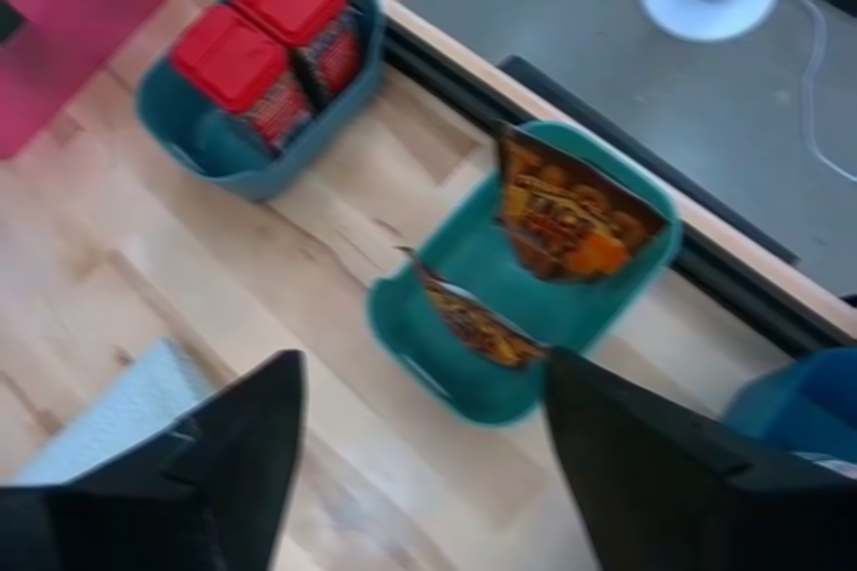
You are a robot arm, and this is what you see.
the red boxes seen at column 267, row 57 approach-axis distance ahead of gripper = 221 mm
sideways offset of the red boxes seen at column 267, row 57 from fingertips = 76 mm to the left
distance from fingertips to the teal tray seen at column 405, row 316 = 218 mm
